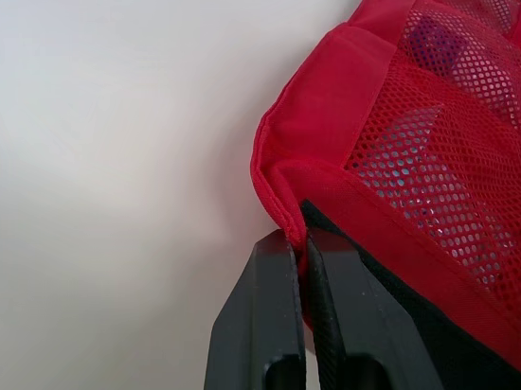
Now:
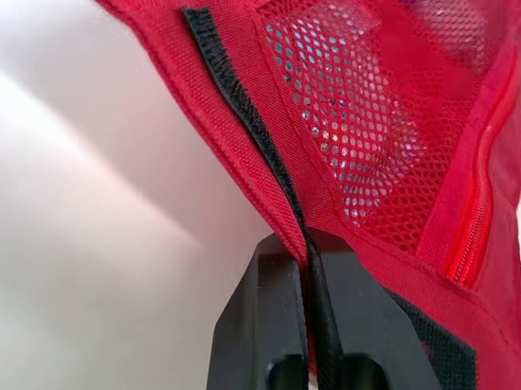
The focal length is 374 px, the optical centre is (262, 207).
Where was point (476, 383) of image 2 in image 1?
out of view
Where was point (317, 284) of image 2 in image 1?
on the gripper
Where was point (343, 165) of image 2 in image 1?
out of view
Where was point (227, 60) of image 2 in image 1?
moved
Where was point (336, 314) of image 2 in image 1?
on the gripper
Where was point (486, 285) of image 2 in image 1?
out of view
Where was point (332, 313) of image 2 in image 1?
on the gripper
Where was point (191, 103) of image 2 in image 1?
moved
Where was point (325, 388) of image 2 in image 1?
on the gripper
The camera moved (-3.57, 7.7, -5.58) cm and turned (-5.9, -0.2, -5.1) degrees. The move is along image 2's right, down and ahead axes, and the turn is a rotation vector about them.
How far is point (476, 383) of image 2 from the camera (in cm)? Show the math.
Same point in image 1: out of view, so can't triangulate
Depth: about 10.0 cm
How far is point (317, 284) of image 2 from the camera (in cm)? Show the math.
Same point in image 1: it moves with the camera, so can't triangulate
Depth: about 7.0 cm
